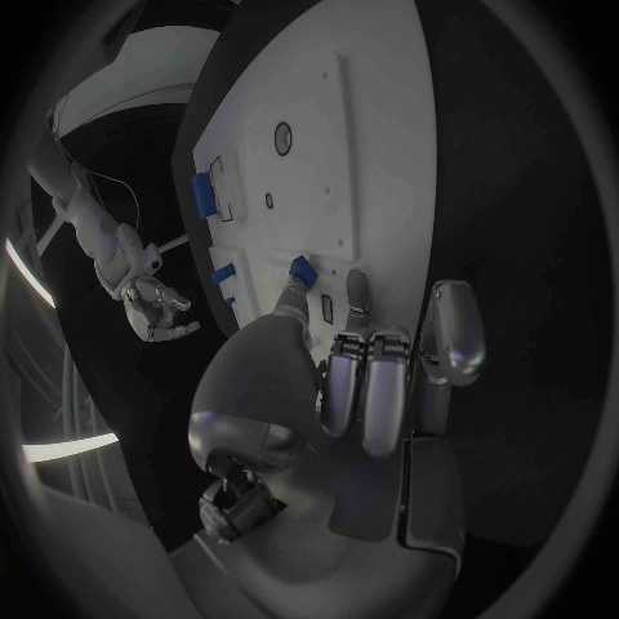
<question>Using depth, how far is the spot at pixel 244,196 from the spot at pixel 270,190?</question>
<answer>Looks like 6.7 cm.</answer>
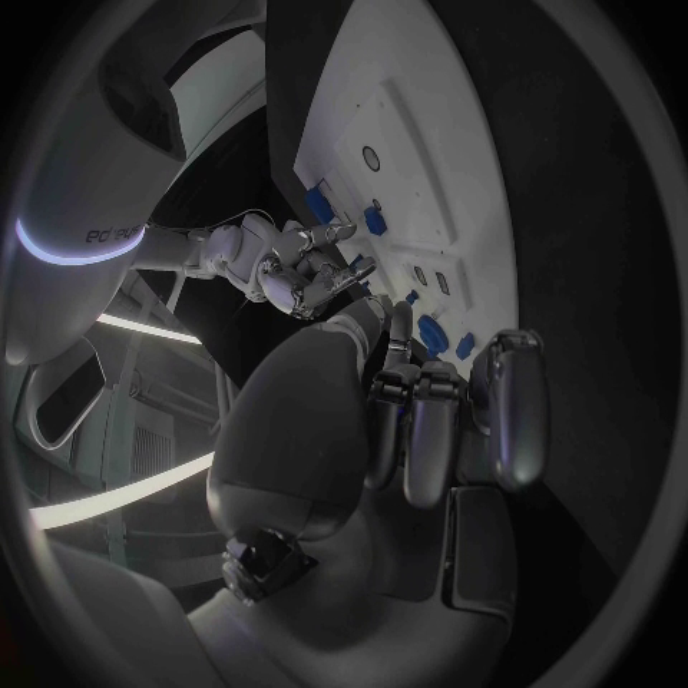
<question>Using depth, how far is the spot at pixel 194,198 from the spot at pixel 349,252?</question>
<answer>Looks like 144.7 cm.</answer>
